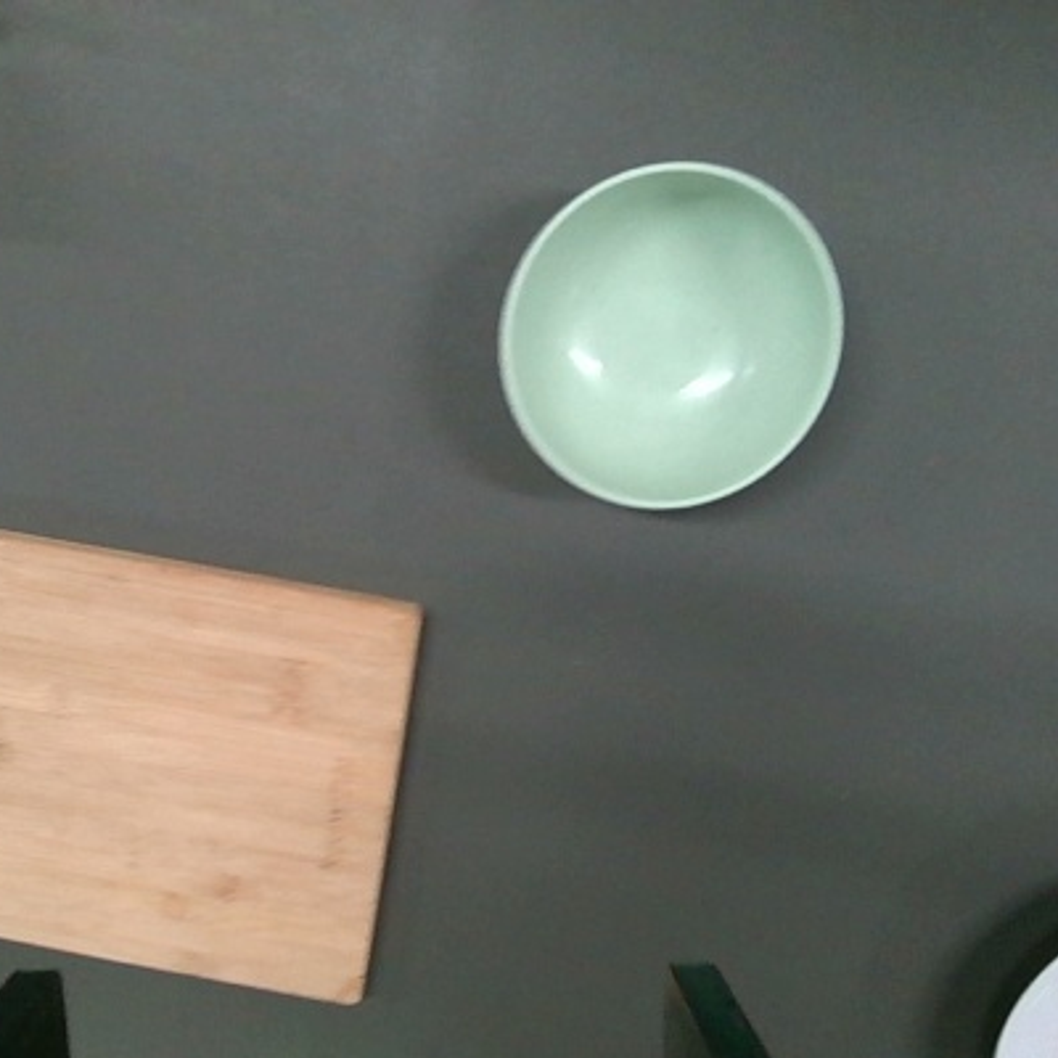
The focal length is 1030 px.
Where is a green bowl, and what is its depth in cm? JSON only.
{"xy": [670, 350], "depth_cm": 45.5}
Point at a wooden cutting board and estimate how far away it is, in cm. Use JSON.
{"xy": [93, 752], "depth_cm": 54.4}
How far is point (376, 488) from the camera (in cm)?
49.6
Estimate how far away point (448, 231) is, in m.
0.46
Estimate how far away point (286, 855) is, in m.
0.55
